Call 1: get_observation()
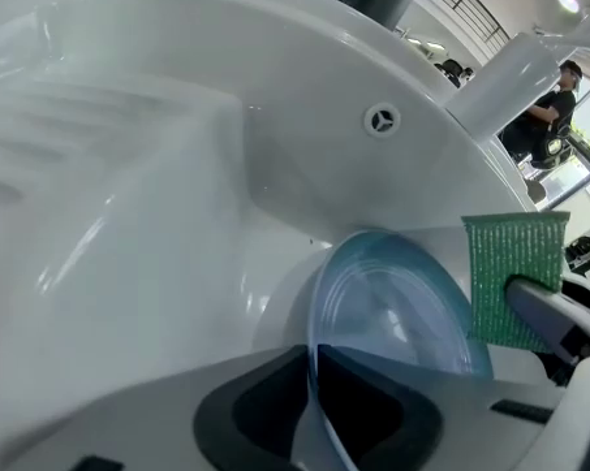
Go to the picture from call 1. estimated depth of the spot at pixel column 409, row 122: 0.128 m.
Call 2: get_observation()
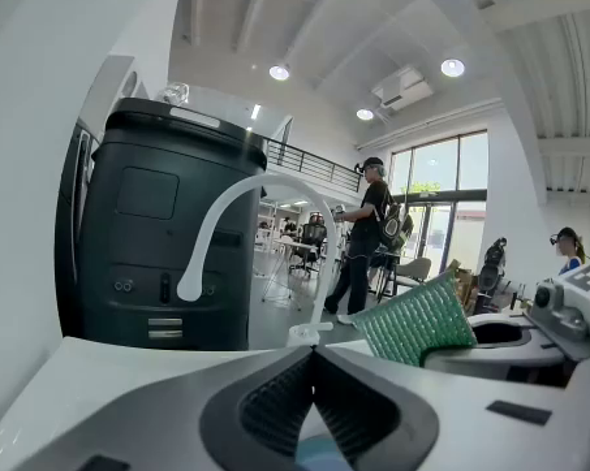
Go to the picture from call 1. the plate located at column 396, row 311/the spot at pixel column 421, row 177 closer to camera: The spot at pixel column 421, row 177.
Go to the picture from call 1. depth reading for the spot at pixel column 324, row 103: 0.124 m.
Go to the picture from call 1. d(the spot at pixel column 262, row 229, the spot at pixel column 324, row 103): 0.111 m.
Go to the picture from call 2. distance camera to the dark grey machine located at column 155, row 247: 0.477 m.
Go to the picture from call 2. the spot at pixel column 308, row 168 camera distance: 6.151 m.
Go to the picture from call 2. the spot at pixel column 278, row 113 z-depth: 5.339 m.
